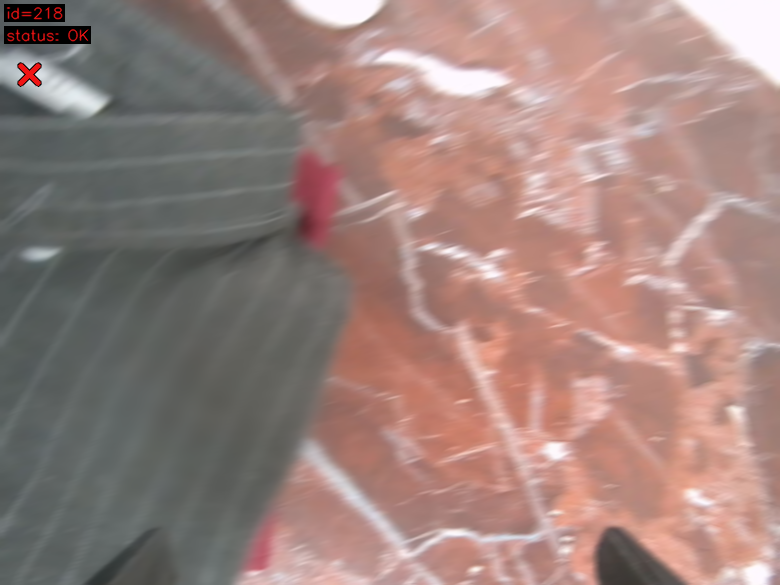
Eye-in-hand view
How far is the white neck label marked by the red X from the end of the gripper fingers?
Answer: 177 mm.
